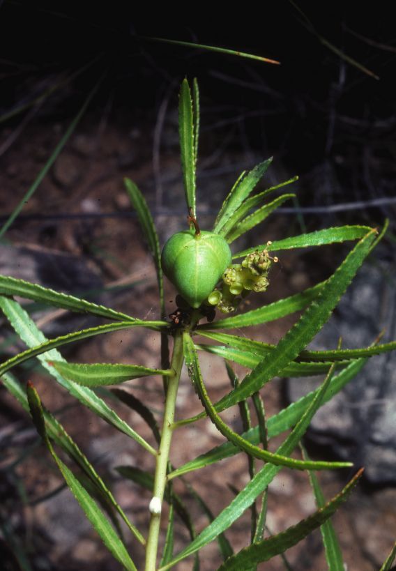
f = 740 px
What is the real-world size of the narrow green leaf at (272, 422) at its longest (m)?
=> about 0.048 meters
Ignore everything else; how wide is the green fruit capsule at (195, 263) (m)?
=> about 0.013 meters
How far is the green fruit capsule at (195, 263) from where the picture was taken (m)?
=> about 0.128 meters
